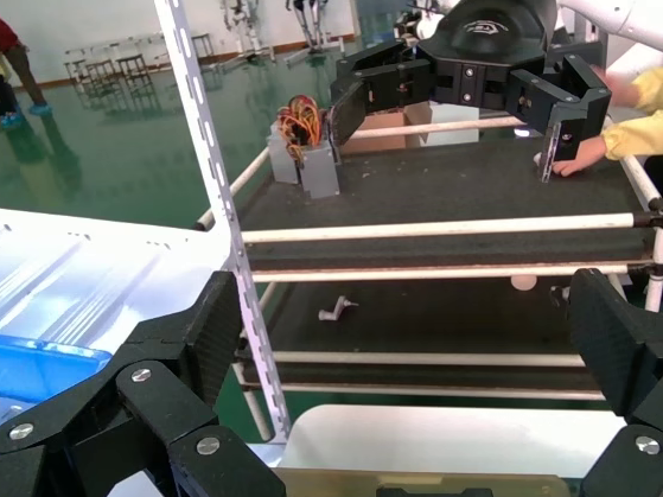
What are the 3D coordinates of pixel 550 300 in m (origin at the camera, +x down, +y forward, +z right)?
(0.170, 1.621, 0.714)

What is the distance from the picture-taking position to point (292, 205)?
1.513 meters

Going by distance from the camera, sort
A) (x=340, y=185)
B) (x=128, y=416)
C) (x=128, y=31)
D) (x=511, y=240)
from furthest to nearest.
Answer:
(x=128, y=31)
(x=340, y=185)
(x=511, y=240)
(x=128, y=416)

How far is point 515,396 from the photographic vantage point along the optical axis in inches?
51.23

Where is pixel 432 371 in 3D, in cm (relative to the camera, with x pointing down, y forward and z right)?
(33.6, 138.1, 27.6)

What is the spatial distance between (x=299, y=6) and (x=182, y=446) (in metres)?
6.349

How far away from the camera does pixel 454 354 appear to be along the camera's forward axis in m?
1.439

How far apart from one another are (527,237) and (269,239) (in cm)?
63.3

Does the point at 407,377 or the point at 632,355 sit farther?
the point at 407,377

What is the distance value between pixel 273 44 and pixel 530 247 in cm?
559.2

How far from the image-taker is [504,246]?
1.185 meters

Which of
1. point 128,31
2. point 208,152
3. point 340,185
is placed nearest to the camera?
point 208,152

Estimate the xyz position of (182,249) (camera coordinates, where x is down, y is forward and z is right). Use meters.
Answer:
(0.002, 0.711, -0.199)

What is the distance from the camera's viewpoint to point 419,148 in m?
1.824

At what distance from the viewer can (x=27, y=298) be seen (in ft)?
2.072

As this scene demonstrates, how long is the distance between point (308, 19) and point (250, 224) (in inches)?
202.10

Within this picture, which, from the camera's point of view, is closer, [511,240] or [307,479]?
[307,479]

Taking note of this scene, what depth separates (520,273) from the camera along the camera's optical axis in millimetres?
1164

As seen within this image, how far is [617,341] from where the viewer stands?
0.121 meters

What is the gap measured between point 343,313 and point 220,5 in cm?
534.5

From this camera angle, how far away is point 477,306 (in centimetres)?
162.3

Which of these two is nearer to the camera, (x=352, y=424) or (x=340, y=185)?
(x=352, y=424)

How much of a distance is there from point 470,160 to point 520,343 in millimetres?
604
